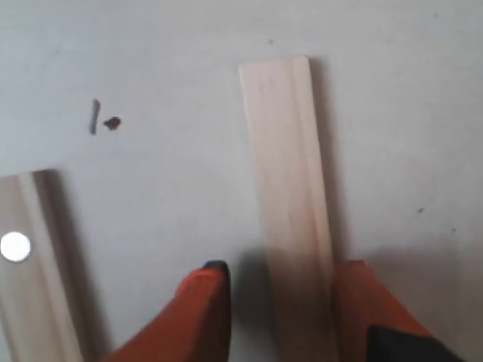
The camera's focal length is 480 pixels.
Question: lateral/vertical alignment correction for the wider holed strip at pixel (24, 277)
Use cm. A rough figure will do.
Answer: left 7, up 0

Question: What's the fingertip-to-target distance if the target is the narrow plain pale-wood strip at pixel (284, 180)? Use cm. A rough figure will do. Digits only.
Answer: 3

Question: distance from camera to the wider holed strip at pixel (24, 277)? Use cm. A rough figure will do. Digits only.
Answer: 12

